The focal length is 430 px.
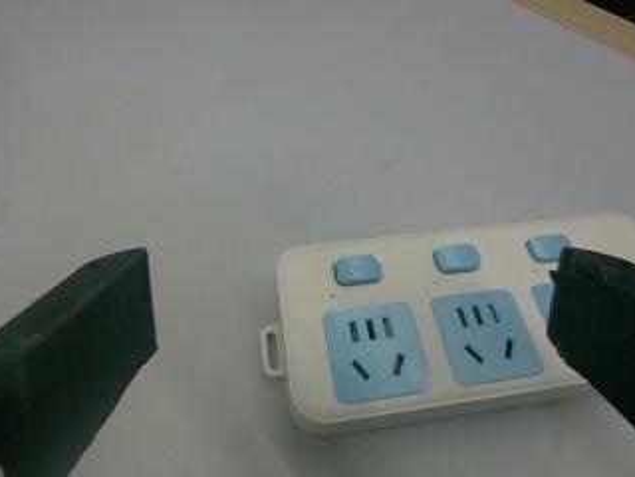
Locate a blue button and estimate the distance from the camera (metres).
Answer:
(356,269), 0.172 metres

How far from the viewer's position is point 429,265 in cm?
17.7

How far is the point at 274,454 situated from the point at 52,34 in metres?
0.321

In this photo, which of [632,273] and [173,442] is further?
[173,442]

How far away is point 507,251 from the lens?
0.599ft

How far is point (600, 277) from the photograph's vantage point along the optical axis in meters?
0.080

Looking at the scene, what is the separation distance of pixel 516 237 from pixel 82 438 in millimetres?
174

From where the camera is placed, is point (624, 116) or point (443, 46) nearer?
point (624, 116)

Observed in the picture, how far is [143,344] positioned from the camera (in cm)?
8.8

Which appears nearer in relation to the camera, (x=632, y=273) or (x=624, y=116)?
(x=632, y=273)

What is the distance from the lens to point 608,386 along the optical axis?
0.081 metres

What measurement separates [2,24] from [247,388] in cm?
32.6

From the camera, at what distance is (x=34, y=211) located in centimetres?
21.9

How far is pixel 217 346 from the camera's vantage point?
18.4 cm

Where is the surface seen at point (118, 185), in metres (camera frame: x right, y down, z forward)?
(-0.108, -0.028, 0.231)

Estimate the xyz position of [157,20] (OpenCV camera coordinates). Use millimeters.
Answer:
(-120, -163, 321)

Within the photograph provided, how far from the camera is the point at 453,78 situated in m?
0.295

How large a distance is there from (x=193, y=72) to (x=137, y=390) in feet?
0.680
